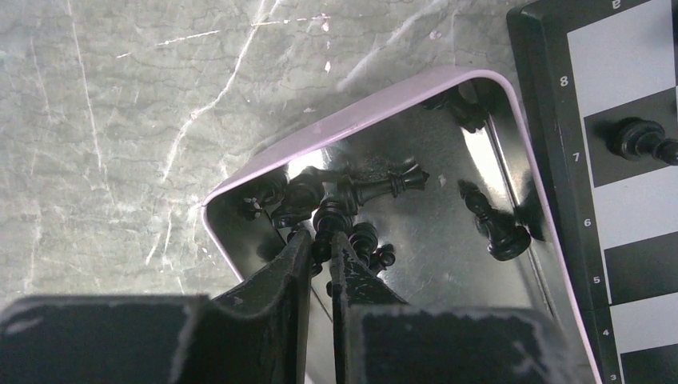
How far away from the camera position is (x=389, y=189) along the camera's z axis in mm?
160

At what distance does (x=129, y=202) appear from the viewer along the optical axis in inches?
7.38

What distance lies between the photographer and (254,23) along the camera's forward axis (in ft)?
0.484

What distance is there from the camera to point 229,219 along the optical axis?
0.139 metres

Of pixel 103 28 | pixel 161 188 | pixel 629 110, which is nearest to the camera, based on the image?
pixel 629 110

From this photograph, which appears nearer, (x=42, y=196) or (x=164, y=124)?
(x=164, y=124)

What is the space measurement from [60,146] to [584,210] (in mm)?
256

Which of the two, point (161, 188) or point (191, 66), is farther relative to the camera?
point (161, 188)

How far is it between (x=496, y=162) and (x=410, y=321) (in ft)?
0.468

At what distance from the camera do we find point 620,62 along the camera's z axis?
0.125 metres

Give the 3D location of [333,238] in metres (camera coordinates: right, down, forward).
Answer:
(-0.002, 0.016, 0.128)

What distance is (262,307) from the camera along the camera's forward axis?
0.069 metres

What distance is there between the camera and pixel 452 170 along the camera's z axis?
16.0cm

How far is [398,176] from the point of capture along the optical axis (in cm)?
16.0

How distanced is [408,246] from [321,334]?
76 mm

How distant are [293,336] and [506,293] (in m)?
0.150

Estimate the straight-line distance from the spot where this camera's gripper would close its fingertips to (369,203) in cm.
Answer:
3.4

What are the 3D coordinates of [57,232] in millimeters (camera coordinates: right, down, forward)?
(-165, 22, 200)

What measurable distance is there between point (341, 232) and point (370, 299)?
0.195 feet

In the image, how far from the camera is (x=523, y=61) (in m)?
0.134

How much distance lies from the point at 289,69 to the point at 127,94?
81mm

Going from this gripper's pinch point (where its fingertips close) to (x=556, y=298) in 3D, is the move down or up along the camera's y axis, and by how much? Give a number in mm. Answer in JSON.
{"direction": "down", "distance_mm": 31}

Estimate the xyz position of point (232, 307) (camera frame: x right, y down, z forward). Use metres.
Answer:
(-0.021, 0.023, 0.070)

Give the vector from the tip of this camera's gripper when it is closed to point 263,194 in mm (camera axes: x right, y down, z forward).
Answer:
(-27, -17, 4)

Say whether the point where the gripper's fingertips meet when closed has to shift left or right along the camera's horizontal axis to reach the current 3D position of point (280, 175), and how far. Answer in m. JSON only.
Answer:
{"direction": "left", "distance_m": 0.021}

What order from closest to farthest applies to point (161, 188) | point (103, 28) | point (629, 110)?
point (629, 110) → point (103, 28) → point (161, 188)

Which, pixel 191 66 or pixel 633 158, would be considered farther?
pixel 191 66
